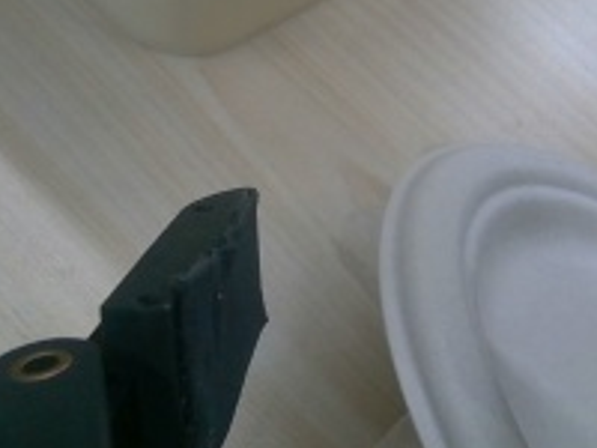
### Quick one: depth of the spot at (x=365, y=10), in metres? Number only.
0.236

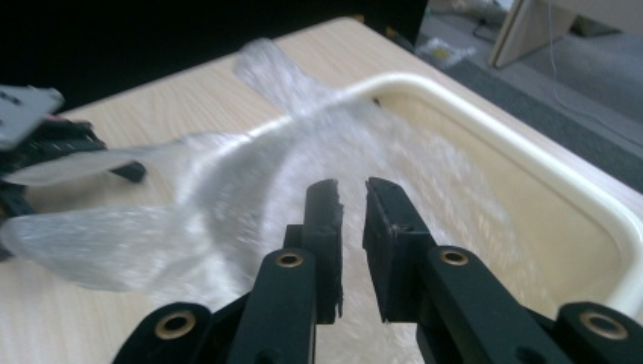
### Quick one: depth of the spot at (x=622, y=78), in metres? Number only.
1.483

